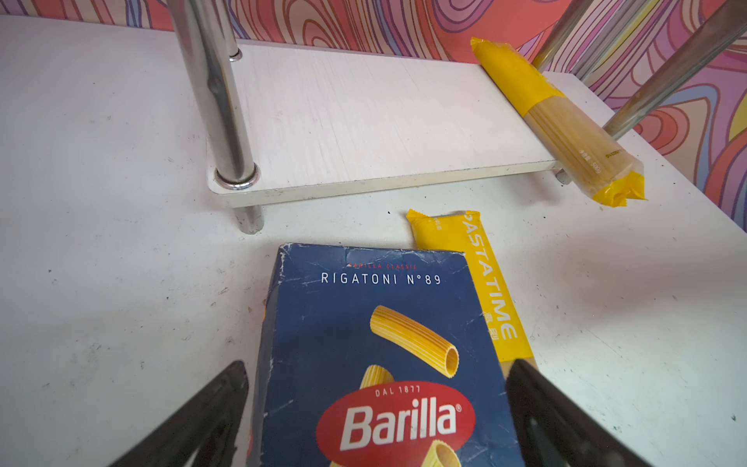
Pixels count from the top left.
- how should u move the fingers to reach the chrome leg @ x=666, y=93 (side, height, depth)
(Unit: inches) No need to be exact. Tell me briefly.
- The move is 13 inches to the right, 3 inches up and 11 inches forward.
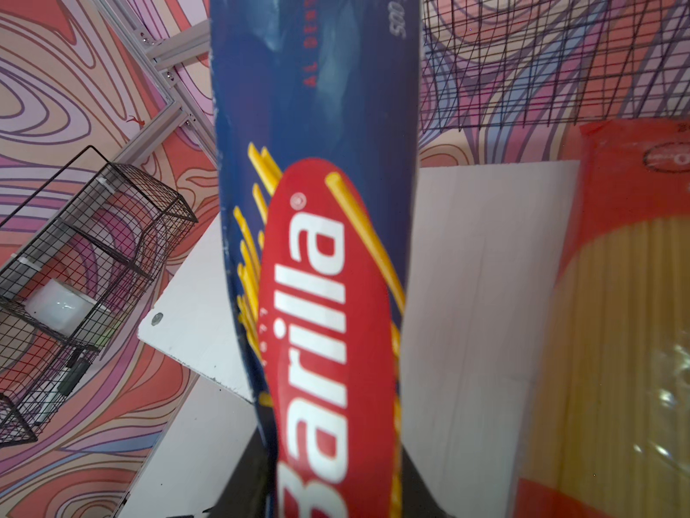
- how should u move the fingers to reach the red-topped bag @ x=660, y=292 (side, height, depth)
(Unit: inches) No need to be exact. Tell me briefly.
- The move is 5 inches to the right, 1 inch up and 1 inch forward.
